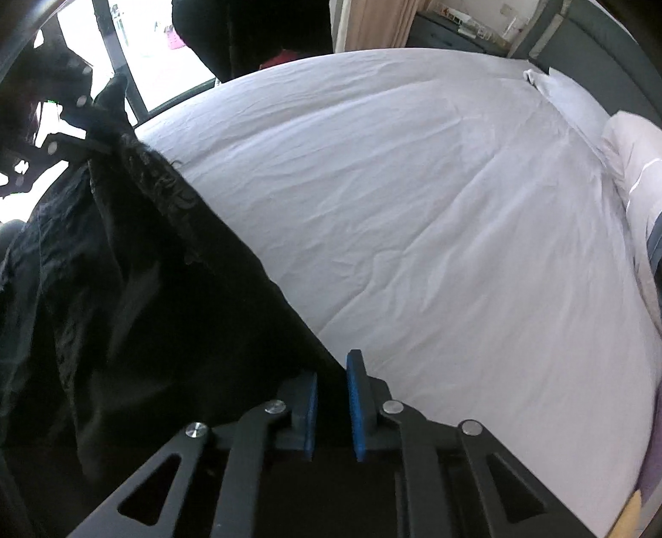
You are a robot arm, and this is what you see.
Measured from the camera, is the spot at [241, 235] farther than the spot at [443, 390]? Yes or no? Yes.
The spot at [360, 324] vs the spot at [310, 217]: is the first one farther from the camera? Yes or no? No.
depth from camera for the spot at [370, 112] 25.0 cm.
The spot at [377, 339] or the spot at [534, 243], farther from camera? The spot at [534, 243].
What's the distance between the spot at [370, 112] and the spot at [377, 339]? 23.5 cm.
